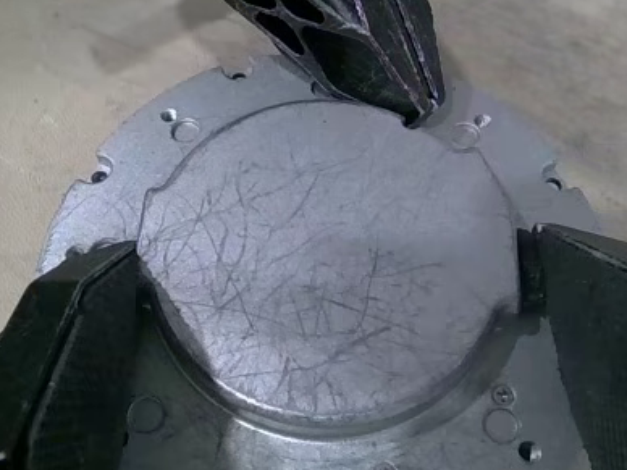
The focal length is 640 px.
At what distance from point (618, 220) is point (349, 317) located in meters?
0.10

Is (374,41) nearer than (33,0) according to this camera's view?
Yes

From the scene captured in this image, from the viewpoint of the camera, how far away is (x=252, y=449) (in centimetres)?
9.0

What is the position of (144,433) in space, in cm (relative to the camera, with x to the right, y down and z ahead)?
(-2.4, 2.8, 9.2)

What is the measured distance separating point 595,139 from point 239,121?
10.7 cm

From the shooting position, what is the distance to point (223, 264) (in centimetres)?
9.8

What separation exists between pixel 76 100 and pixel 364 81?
8.6 centimetres

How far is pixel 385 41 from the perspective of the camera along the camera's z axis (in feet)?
0.33

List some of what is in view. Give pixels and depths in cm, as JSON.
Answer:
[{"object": "raised plate", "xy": [325, 254], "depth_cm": 10.0}]

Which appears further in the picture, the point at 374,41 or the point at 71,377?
the point at 374,41

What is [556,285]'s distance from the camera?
0.09m

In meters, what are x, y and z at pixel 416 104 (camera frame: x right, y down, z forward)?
(0.017, -0.022, 0.105)

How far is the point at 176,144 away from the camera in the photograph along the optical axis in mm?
105

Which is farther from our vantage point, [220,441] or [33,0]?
[33,0]

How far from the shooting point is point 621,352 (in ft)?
0.26

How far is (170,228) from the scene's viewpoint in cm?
9.8

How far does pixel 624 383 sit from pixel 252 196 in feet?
0.19

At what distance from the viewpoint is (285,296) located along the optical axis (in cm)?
9.7
